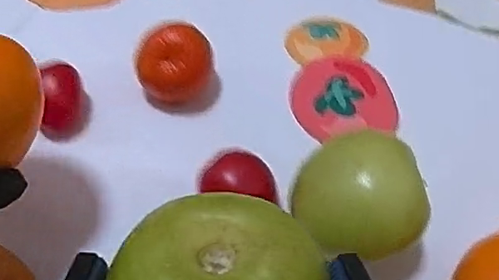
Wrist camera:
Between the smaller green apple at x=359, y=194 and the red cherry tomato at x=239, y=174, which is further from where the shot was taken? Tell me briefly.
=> The red cherry tomato is further away.
